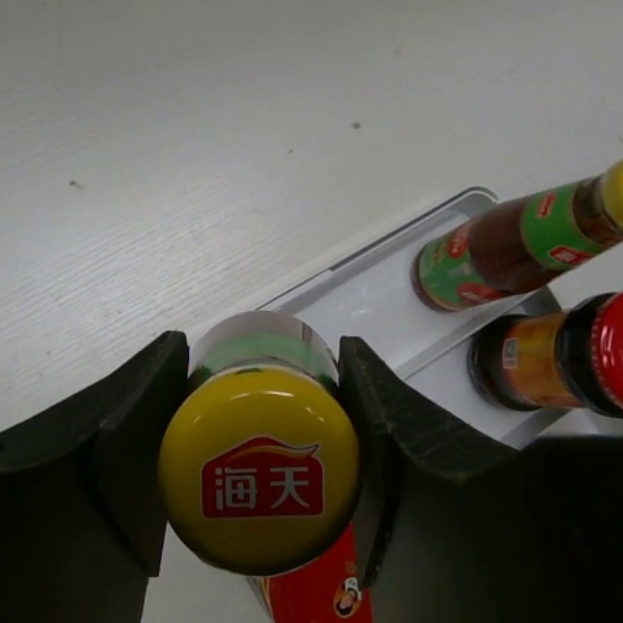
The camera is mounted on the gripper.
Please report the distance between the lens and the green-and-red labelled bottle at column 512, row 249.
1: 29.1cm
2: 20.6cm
1
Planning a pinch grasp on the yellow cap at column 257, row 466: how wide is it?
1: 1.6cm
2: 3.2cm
2
